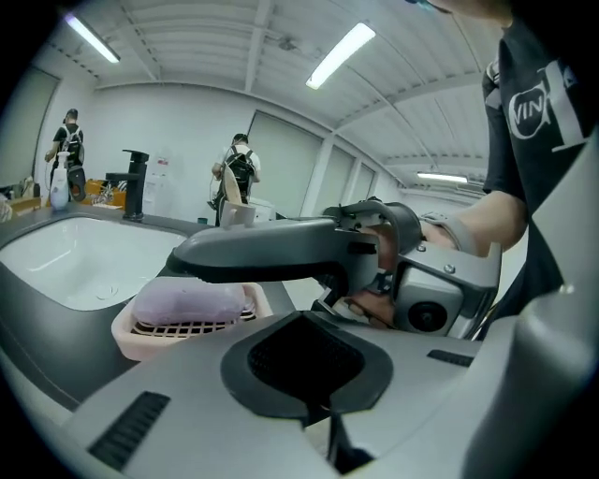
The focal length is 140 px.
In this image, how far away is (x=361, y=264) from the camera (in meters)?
0.10

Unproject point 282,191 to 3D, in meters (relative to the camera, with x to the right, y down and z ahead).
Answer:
(-0.401, -1.112, 3.081)

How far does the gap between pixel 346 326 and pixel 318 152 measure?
3.70 meters

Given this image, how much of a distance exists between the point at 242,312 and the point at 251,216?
0.843 ft

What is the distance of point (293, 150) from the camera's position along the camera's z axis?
111.23 inches

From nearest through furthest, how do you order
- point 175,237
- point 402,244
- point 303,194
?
point 402,244
point 175,237
point 303,194

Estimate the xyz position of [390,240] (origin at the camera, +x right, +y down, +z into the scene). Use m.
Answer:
(0.070, 0.001, 0.097)

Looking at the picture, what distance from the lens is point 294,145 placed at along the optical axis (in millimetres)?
2789

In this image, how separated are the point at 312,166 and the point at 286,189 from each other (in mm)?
830

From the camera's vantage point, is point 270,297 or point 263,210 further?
point 263,210

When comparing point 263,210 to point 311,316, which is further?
point 263,210

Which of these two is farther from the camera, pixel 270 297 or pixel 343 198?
pixel 343 198

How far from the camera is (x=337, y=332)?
58mm

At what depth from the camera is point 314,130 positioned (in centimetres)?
273.3

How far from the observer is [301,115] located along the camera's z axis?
2500mm

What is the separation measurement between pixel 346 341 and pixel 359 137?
4008 millimetres

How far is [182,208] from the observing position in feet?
7.35

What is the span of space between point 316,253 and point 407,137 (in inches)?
145.03

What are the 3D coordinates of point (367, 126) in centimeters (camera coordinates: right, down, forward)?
(142.5, -240.1, 232.7)

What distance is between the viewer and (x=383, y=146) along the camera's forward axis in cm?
282.9

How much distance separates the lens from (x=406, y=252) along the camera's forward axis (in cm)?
8.9

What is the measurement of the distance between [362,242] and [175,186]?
3.27m

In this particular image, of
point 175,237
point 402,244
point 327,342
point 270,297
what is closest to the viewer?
point 327,342
